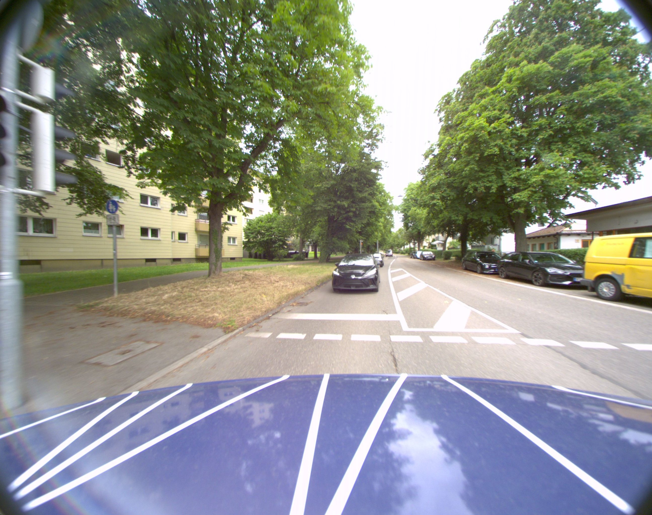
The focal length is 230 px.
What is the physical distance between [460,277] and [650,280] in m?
7.92

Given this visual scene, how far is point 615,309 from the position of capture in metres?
6.18

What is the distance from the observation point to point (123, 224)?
674 inches

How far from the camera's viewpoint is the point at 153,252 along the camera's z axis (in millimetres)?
18980

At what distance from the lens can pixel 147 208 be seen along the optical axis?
1845cm

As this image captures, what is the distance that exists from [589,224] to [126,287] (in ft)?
92.0

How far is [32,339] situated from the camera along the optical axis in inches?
171

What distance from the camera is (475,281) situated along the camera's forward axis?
38.6ft

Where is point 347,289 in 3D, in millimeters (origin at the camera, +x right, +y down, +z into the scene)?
(790, 1159, 8962)

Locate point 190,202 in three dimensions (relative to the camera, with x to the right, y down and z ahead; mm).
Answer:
(-4229, -1769, 7074)

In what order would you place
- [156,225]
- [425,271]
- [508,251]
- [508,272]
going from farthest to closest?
[508,251]
[156,225]
[425,271]
[508,272]

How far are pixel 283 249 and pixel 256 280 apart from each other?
911 inches

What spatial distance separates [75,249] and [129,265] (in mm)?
3124

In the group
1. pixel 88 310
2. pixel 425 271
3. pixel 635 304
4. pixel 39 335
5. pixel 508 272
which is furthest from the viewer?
pixel 425 271

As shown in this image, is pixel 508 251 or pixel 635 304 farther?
pixel 508 251

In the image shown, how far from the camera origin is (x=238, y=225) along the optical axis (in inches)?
1133

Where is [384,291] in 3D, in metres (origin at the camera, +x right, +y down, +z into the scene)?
(2.40, 1.30, 9.56)

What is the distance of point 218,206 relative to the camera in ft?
32.8

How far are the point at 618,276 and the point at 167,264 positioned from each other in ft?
84.9

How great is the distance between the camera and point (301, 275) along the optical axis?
42.8ft

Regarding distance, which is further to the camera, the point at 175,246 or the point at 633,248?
the point at 175,246

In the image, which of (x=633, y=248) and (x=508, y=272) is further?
(x=508, y=272)

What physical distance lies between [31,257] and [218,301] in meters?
15.6
